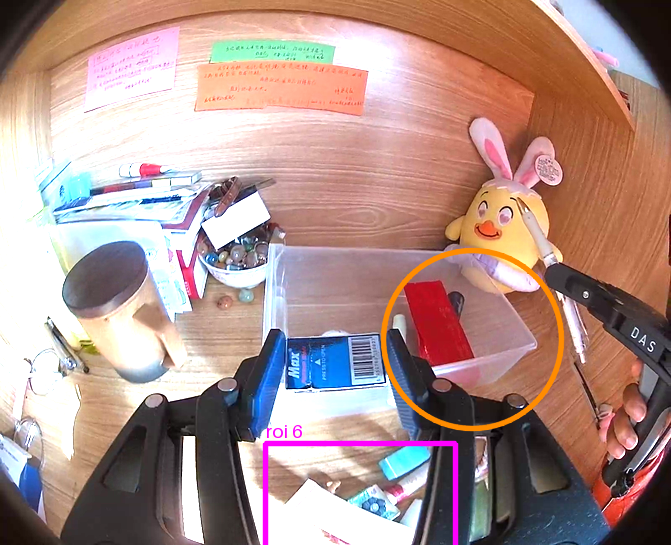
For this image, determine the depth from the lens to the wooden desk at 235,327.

roughly 26.9 cm

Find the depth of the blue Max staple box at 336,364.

roughly 10.1 cm

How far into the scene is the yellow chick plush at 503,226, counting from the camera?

roughly 30.4 cm

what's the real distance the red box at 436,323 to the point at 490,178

roughly 30.4 cm

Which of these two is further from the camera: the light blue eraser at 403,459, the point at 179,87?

the point at 179,87

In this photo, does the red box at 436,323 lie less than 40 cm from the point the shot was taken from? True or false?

true

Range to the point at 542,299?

roughly 34.2 cm

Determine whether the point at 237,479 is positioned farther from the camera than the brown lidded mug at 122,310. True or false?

false

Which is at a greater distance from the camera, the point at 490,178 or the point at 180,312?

the point at 490,178

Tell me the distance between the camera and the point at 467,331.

roughly 30.0 cm

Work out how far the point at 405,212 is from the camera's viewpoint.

roughly 39.8 cm

